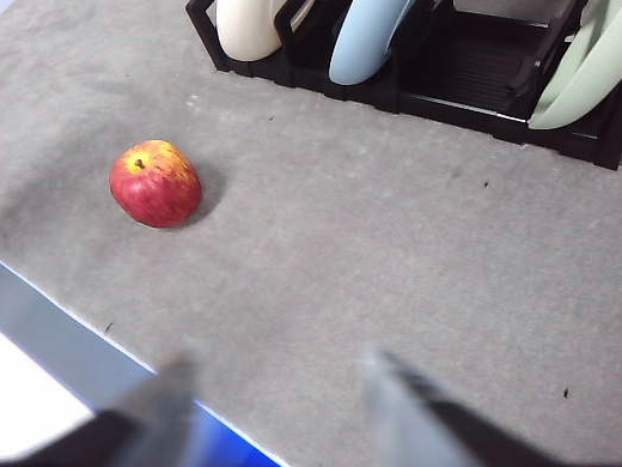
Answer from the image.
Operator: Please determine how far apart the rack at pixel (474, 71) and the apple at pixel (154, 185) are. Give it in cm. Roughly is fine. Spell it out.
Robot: twenty-nine centimetres
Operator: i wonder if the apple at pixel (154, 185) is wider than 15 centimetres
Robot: no
